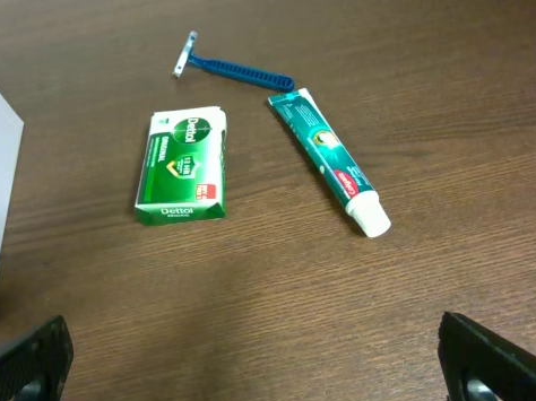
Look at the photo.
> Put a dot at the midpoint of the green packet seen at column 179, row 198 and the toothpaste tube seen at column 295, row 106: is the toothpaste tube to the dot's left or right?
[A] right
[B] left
[A]
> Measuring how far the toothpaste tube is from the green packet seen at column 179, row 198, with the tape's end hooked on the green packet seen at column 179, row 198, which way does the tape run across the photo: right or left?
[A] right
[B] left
[A]
